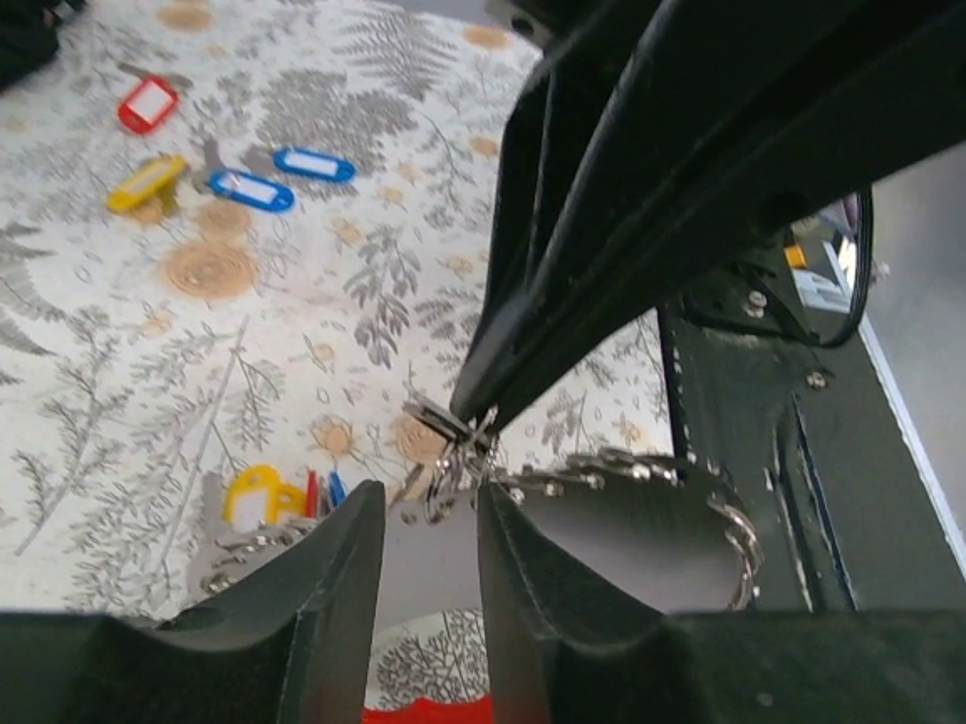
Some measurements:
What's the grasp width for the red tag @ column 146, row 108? My estimate is 1.0 in.
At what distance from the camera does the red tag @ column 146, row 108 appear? Around 15.0 in.
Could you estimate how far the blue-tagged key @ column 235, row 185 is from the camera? Around 14.0 in.
